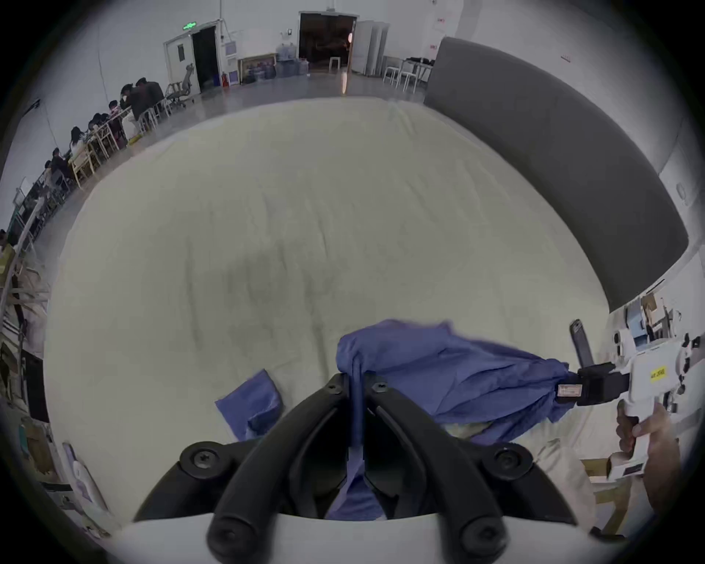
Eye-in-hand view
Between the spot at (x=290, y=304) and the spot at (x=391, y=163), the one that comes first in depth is the spot at (x=290, y=304).
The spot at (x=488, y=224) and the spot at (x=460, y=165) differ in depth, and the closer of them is the spot at (x=488, y=224).
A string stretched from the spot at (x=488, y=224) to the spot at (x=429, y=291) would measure 11.2 inches.
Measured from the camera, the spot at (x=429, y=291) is 12.9 inches away.
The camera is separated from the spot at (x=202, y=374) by 8.9 inches.
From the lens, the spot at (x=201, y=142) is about 20.1 inches away.
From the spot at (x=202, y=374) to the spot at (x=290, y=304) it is 6.7 inches.
